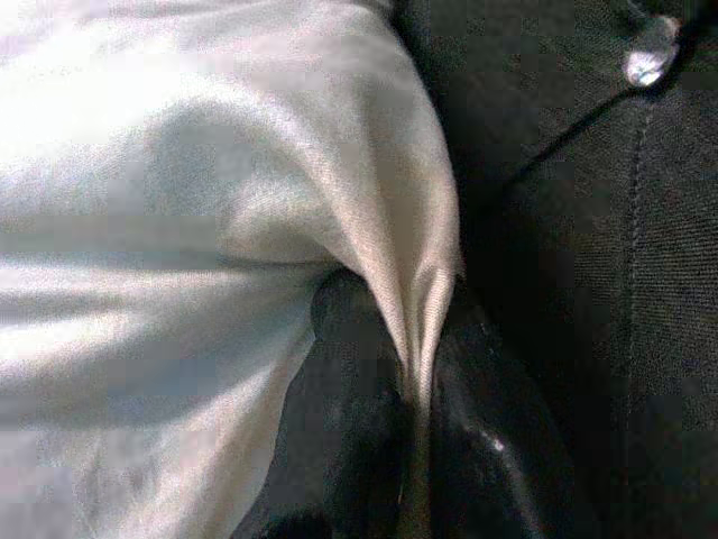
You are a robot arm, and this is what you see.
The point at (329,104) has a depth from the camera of 7.5 cm.
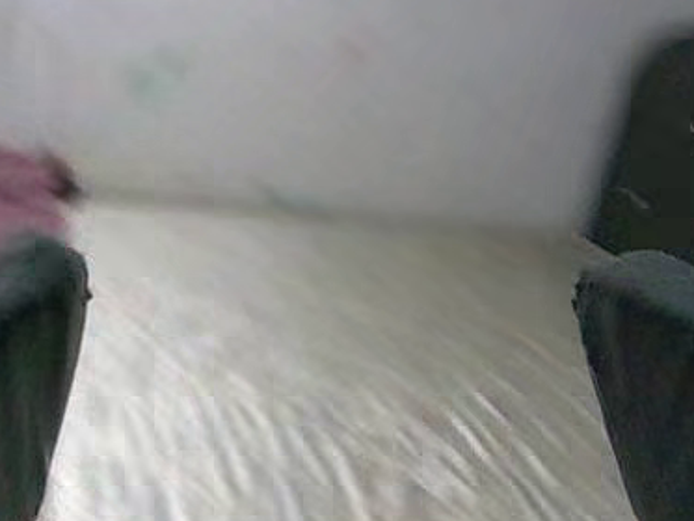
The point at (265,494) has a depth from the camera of 75.0 cm.
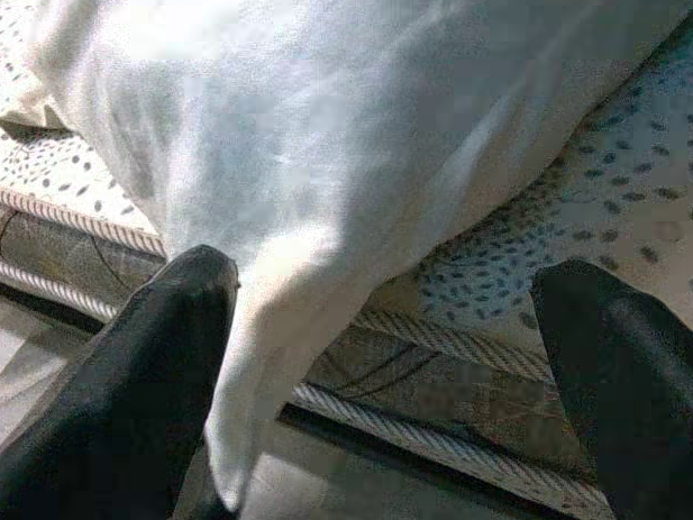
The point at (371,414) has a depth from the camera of 23.4 cm.
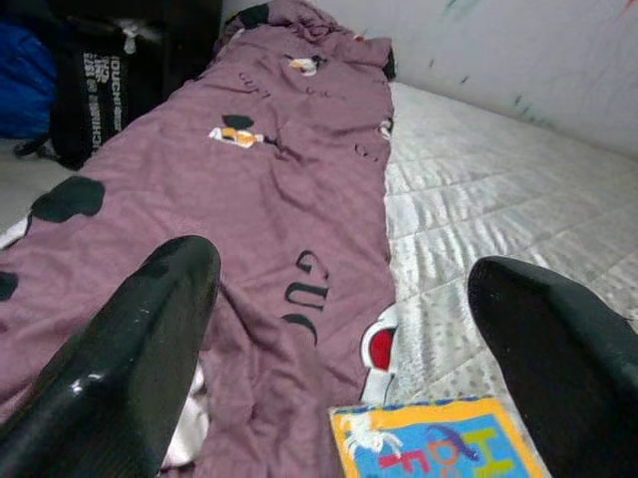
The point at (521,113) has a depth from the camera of 135.0 cm.
